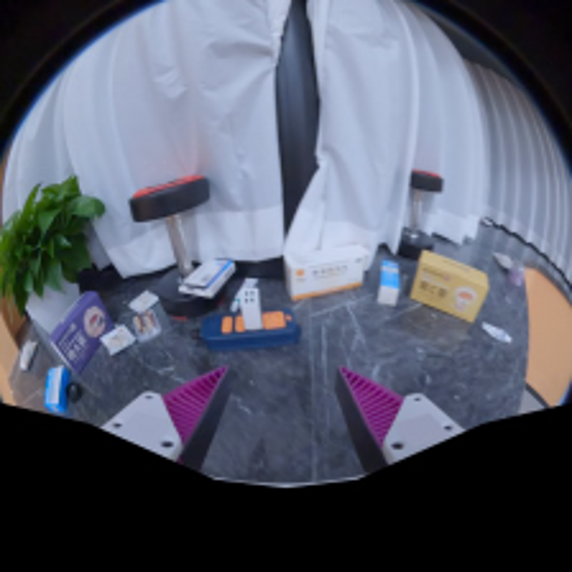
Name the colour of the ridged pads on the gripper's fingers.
Magenta purple
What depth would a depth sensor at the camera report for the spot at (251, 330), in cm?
36.1
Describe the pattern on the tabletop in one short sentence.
The dark grey surface has pale, marble-like veins running across it.
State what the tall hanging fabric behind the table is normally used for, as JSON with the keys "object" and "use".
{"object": "curtain", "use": "covering a window to block light and give privacy"}
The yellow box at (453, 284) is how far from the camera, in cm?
36.0
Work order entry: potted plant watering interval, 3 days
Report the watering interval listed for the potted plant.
3 days
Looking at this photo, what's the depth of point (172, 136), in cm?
31.7
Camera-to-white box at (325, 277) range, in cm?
46.0
